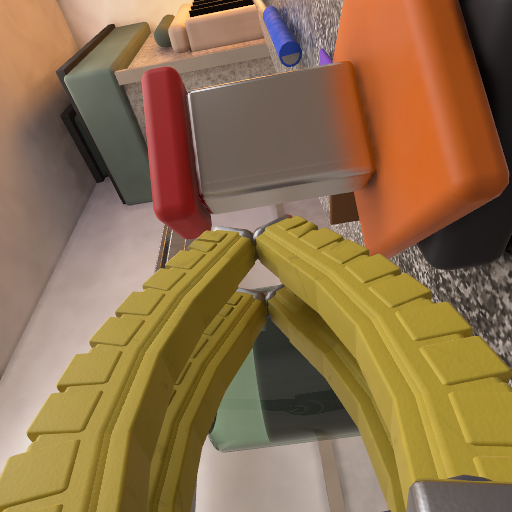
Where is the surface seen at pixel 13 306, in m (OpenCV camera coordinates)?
(-1.759, 0.366, 2.547)

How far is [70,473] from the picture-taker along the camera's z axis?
63 mm

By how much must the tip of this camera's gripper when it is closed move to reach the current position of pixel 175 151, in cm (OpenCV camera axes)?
(-4.9, -6.7, 5.6)

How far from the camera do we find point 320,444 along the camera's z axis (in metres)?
1.68

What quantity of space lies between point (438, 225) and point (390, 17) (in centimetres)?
9.5

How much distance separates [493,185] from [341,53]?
0.555ft

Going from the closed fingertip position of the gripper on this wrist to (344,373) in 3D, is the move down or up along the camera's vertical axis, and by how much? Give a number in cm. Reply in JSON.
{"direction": "down", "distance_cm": 3.0}

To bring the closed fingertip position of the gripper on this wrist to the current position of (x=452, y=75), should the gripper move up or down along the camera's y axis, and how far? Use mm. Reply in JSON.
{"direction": "up", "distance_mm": 73}

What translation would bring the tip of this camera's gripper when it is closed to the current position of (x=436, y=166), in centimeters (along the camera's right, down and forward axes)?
(6.7, -4.1, -1.2)

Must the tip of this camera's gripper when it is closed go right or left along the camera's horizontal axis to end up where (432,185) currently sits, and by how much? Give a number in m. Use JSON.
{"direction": "right", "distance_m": 0.069}

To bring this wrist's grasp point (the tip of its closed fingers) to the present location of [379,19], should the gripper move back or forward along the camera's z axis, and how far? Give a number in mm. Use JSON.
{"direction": "forward", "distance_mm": 21}

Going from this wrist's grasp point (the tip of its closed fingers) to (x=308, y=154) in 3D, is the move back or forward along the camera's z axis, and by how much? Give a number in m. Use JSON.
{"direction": "forward", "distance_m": 0.061}

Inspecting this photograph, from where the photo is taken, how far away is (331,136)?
20.9 cm

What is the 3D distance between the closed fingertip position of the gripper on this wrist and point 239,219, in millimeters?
3049

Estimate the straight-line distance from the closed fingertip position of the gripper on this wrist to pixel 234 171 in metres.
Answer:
0.09

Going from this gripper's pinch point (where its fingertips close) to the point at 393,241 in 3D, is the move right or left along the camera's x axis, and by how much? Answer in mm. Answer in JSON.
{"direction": "right", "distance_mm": 78}

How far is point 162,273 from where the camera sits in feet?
0.38

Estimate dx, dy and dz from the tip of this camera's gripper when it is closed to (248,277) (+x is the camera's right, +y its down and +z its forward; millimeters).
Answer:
(-59, 156, 2500)

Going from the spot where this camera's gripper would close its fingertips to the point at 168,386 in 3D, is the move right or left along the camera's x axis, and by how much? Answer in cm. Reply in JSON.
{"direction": "left", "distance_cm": 2.4}

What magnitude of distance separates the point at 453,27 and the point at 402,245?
10.9cm
